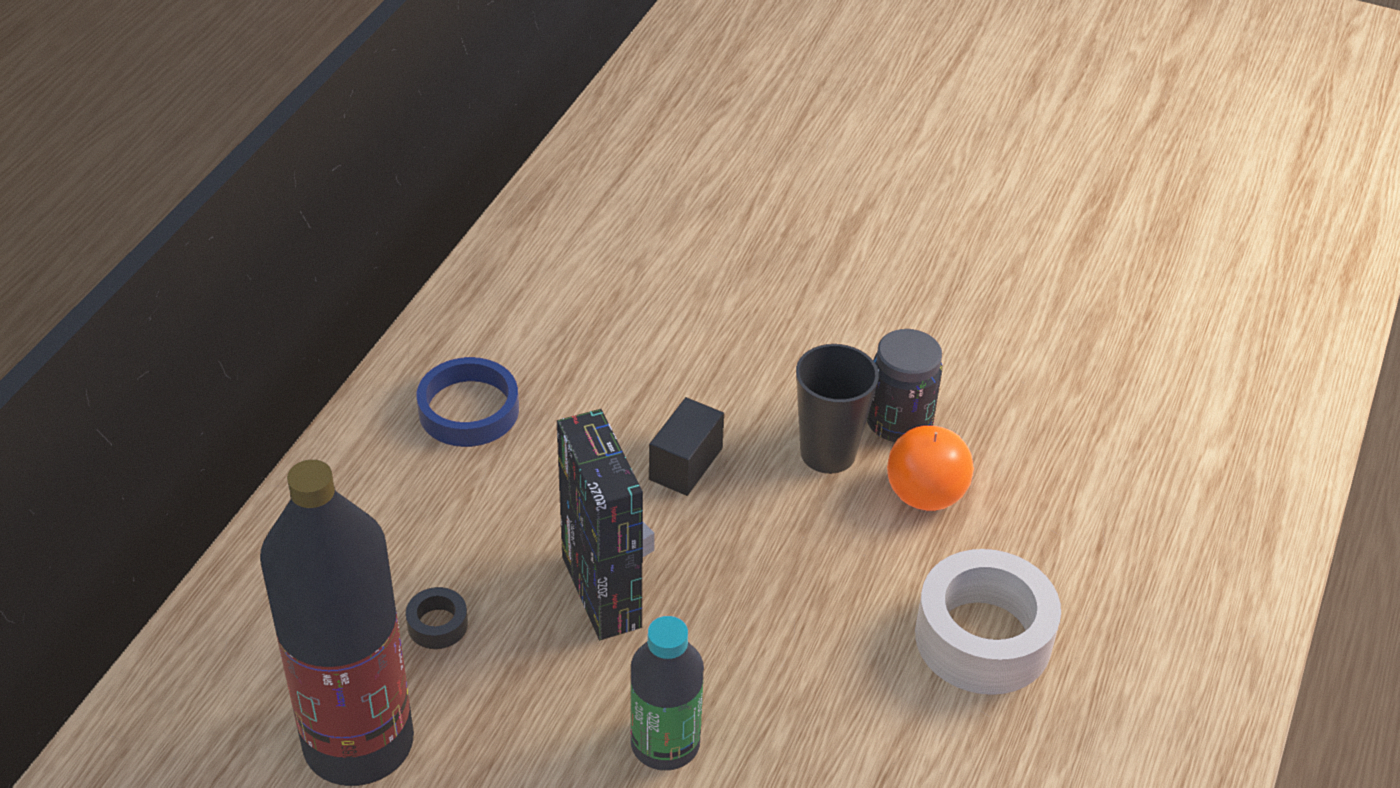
The cup at <833, 419> lies at roughly one hundred sixty-two centimetres from the camera.
Of the point at <266, 435> and the point at <87, 3>, the one sitting further away is the point at <87, 3>.
The range offset of the point at <450, 229> beyond the point at <553, 439> is forty-three centimetres.
The distance from the camera to the box at <686, 446> comes out to one hundred sixty-four centimetres.
The distance from the camera to the point at <1290, 746> minus the distance to the point at <131, 584> comes out to eighty-five centimetres.
From the box at <686, 446> to the cup at <833, 419> it is thirteen centimetres.
From the viewpoint of this photo, the point at <590, 393> is one hundred seventy-five centimetres away.
